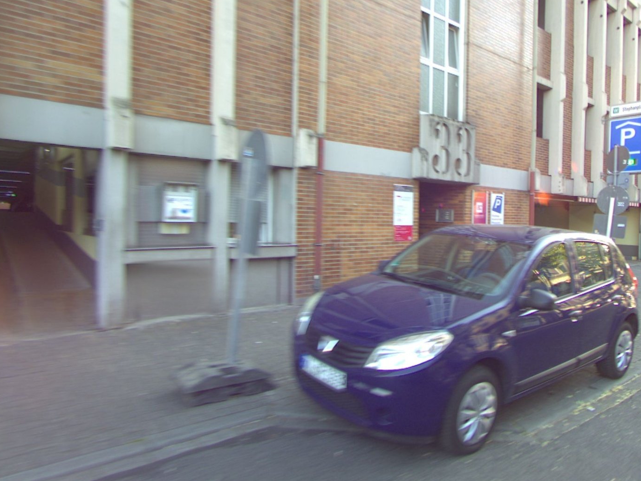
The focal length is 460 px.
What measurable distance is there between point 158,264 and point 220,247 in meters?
0.80

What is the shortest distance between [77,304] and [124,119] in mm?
2603

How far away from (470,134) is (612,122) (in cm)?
681

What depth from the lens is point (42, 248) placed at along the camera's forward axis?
31.6 feet

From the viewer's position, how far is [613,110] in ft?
42.4

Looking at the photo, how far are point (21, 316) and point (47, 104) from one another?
2.59m

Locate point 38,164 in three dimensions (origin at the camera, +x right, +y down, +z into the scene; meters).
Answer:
(-7.51, -1.97, 12.96)

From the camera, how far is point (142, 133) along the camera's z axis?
5.84 meters

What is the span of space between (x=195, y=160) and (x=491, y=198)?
6585mm

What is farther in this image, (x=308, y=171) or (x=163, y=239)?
(x=308, y=171)

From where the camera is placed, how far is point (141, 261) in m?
5.88

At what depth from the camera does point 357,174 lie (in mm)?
7784

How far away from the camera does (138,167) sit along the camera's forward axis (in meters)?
6.11

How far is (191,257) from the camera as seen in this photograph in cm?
620

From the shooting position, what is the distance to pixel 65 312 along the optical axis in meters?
6.19

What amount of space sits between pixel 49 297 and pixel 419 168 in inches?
242

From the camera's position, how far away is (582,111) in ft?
40.7

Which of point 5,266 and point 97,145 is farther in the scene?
point 5,266

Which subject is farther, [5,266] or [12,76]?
[5,266]

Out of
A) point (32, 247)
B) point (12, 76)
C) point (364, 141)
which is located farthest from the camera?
point (32, 247)

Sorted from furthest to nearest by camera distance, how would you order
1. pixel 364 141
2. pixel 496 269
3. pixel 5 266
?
pixel 5 266
pixel 364 141
pixel 496 269

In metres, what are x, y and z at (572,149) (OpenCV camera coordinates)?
(7.16, -2.48, 12.53)

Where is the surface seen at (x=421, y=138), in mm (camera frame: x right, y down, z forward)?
(1927, -1875, 8615)
